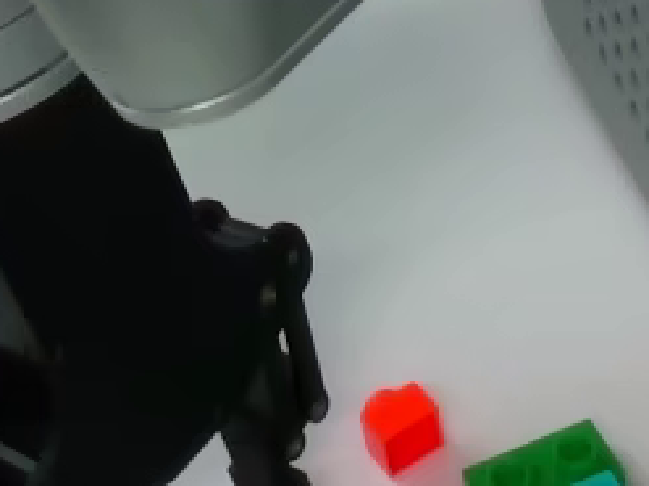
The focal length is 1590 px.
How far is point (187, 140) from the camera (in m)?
0.46
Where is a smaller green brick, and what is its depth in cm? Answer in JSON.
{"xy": [537, 471], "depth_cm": 35.4}
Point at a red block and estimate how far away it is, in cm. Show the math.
Location: (403, 419)
Opposite edges: (379, 392), (421, 458)
Span in pixels = √((421 − 379)² + (458 − 392)²) = 78 px
Real span ≈ 1.8 cm
Depth = focal length × real span / span in pixels = 1590 × 1.8 / 78 = 36.7 cm
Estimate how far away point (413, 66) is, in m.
0.46
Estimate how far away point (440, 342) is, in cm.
39.3
